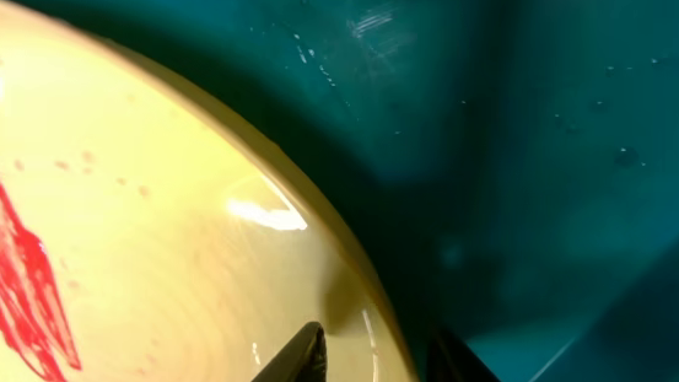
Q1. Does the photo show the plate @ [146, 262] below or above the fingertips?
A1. Above

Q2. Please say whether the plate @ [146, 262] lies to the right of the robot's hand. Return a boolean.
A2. False

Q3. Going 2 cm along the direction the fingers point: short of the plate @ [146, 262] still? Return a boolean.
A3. False

